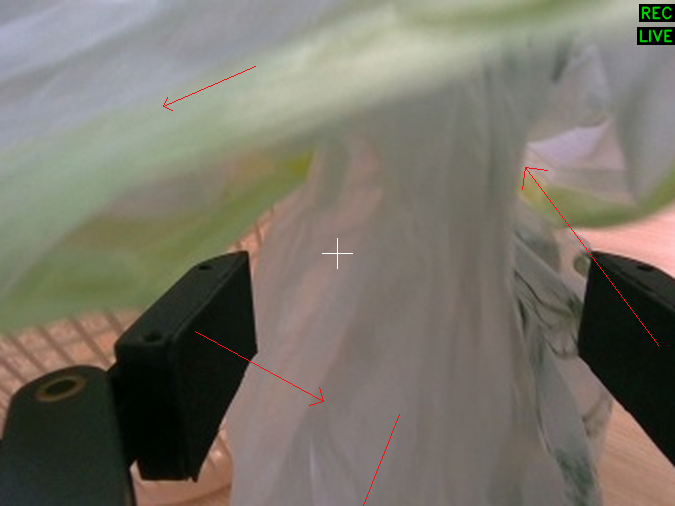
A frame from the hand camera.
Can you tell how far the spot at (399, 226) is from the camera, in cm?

10.7

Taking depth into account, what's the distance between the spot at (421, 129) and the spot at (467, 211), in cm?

2.2

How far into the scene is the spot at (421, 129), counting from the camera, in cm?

10.3

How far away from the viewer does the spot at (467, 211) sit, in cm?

10.4

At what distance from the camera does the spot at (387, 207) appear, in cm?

10.8

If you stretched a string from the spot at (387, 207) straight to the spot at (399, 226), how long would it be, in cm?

0.5

